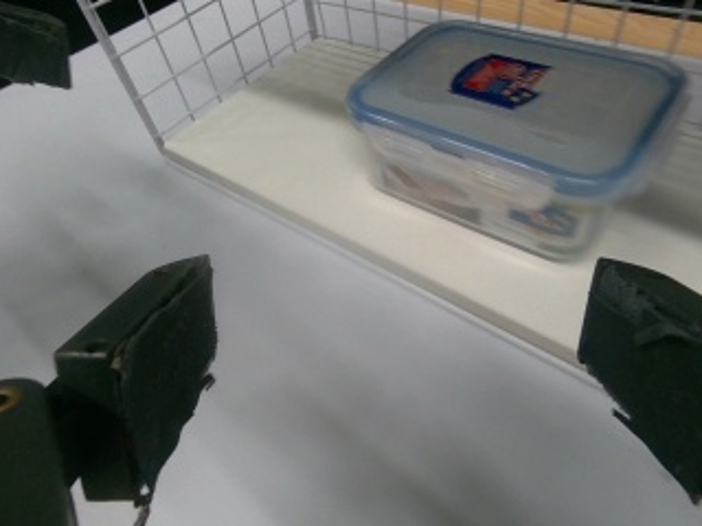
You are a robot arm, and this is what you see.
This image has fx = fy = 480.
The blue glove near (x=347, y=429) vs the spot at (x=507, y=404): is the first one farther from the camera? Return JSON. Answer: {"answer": null}
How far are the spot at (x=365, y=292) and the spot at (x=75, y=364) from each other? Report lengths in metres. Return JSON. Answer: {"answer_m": 0.166}
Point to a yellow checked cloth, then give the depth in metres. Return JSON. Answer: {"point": null, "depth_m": null}
